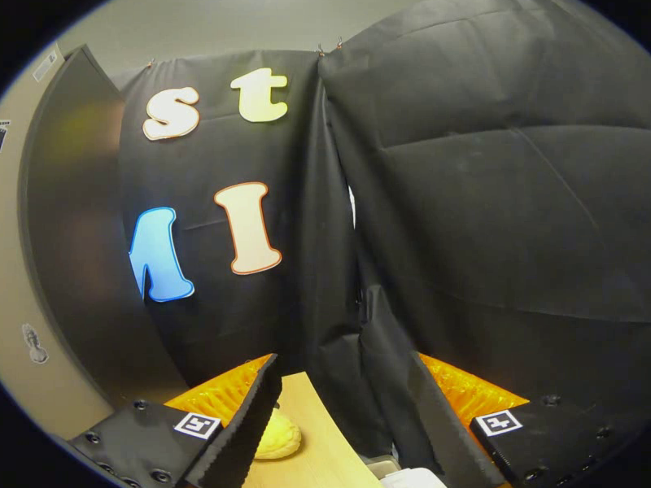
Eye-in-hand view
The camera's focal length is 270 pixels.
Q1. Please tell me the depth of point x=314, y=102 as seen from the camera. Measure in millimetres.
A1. Measured from the camera, point x=314, y=102 is 821 mm away.

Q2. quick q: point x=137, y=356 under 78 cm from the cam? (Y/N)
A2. Y

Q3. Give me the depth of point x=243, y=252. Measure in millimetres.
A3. The distance between the lens and point x=243, y=252 is 768 mm.

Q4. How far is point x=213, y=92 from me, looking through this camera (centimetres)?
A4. Point x=213, y=92 is at a depth of 68.4 cm.

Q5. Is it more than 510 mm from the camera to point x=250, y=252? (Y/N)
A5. Y

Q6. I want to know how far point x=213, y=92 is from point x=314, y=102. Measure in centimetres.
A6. Measured point to point, point x=213, y=92 and point x=314, y=102 are 36.9 cm apart.

